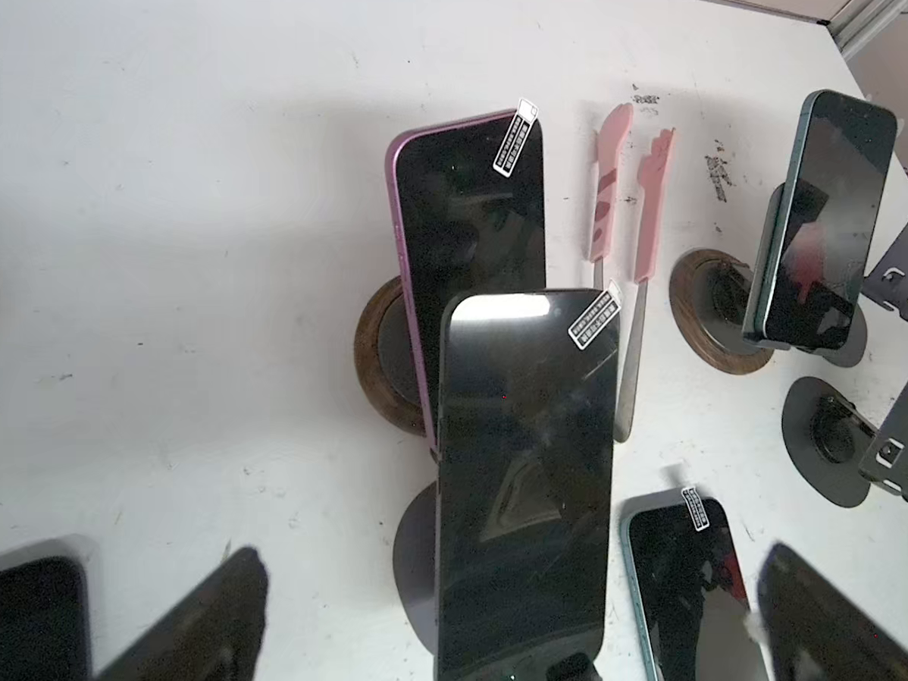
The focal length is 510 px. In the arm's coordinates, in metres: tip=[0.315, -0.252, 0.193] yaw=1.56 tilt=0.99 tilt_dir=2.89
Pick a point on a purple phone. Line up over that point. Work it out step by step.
Purple phone: pixel (469, 210)
Where the gripper would land: (370, 569)
Error right in the picture: about 0.010 m
Error up in the picture: about 0.120 m
Picture right, in the arm's axes = (cos(yaw), sin(yaw)) = (cos(1.56), sin(1.56)) = (0.011, 1.000)
Picture up, in the arm's axes = (-sin(yaw), cos(yaw)) = (-1.000, 0.011)
Move = error right * picture right + error up * picture up = 0.010 * (0.011, 1.000) + 0.120 * (-1.000, 0.011) = (-0.120, 0.011) m
Target = tip + move = (0.315, -0.252) + (-0.120, 0.011) = (0.195, -0.241) m
Distance to move = sqrt((-0.120)^2 + 0.011^2) = 0.121 m
Already lined up (within 0.02 m)? 0.121 >= 0.02, so no
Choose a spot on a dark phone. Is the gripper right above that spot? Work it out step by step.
Dark phone: pixel (524, 487)
Where the gripper would land: (370, 569)
Error right in the picture: about 0.041 m
Error up in the picture: about 0.024 m
Picture right, in the arm's axes = (cos(yaw), sin(yaw)) = (cos(1.56), sin(1.56)) = (0.011, 1.000)
Picture up, in the arm's axes = (-sin(yaw), cos(yaw)) = (-1.000, 0.011)
Move = error right * picture right + error up * picture up = 0.041 * (0.011, 1.000) + 0.024 * (-1.000, 0.011) = (-0.024, 0.041) m
Target = tip + move = (0.315, -0.252) + (-0.024, 0.041) = (0.291, -0.211) m
Distance to move = sqrt((-0.024)^2 + 0.041^2) = 0.048 m
Lined up (within 0.02 m)? 0.048 >= 0.02, so no
